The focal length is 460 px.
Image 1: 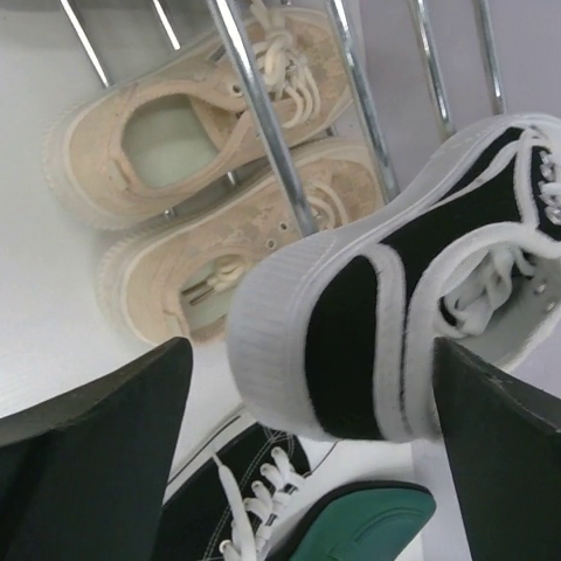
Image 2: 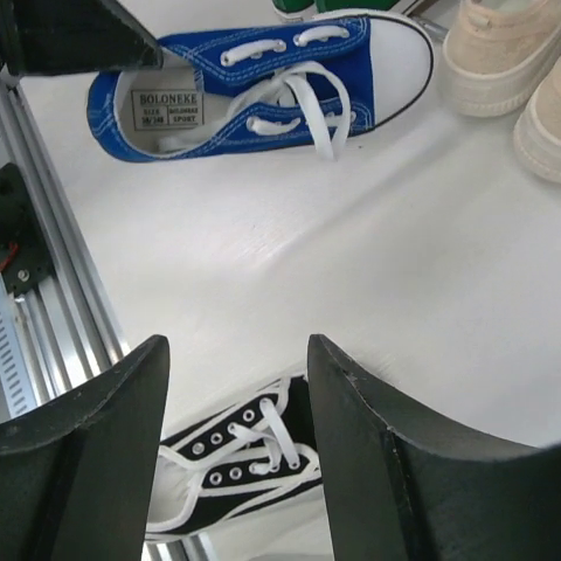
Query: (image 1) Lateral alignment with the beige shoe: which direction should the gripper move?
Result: left
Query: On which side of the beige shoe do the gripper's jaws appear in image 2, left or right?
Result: left
